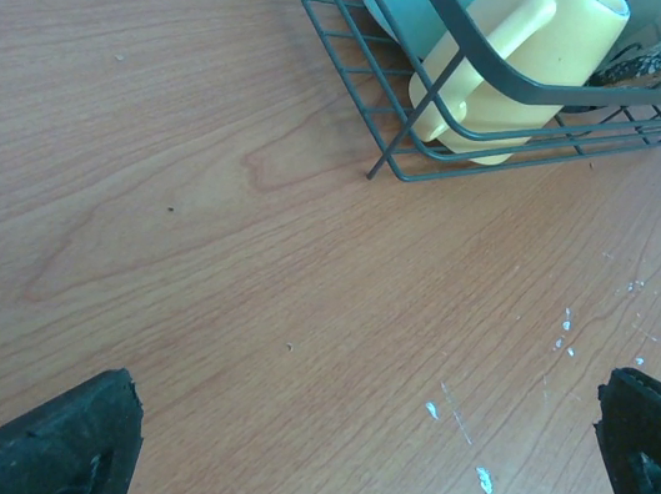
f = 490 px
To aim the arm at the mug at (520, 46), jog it 76 mm right and 50 mm up.
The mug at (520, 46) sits 240 mm from the camera.
